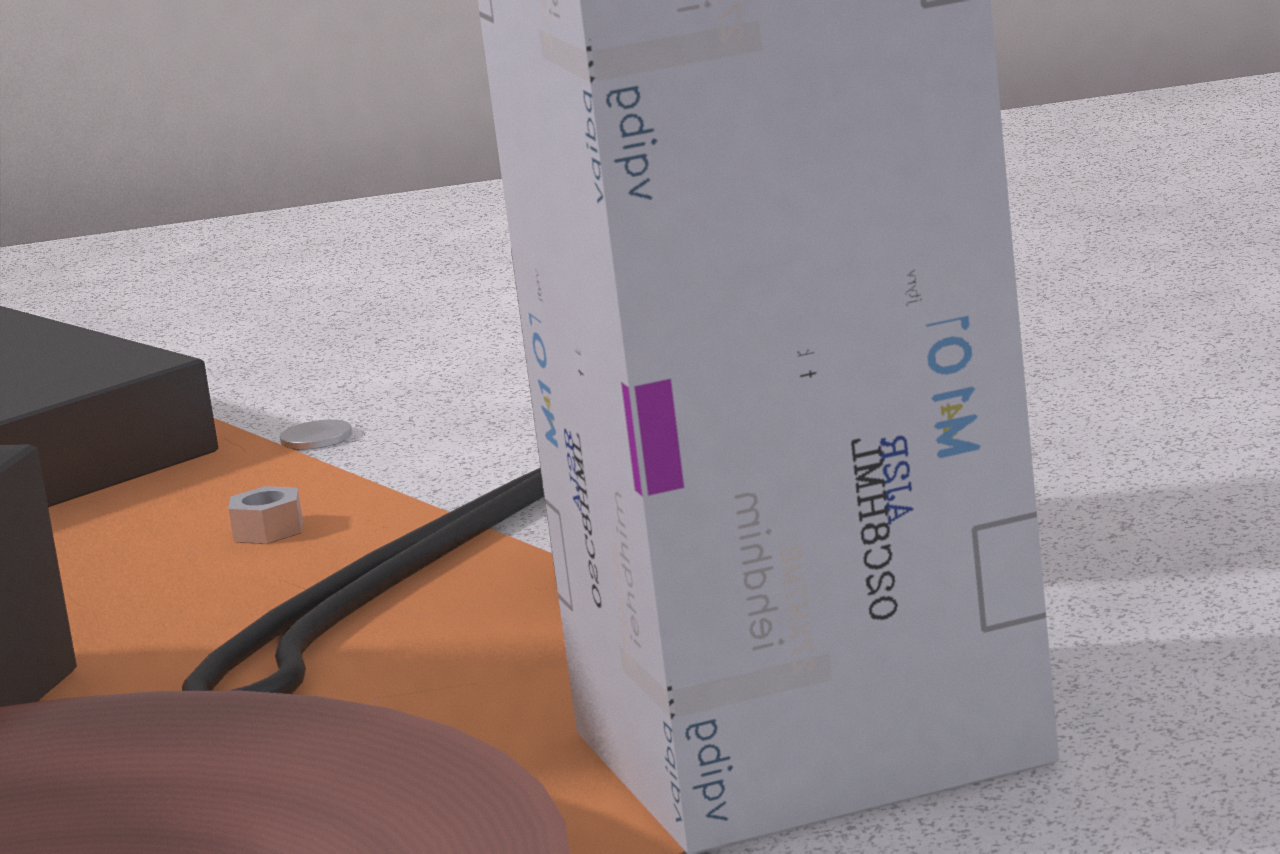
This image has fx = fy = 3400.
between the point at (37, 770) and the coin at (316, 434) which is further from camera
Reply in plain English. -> The coin at (316, 434) sits farther back.
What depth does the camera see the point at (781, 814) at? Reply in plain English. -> Estimated at 23.8 inches.
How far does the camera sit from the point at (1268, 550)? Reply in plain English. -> The depth is 28.1 inches.
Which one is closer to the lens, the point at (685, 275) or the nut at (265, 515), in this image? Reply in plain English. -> I'd say the point at (685, 275).
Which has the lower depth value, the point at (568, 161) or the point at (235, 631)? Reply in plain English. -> The point at (568, 161) is closer.
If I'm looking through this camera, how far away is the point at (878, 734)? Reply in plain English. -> It's about 23.9 inches away.
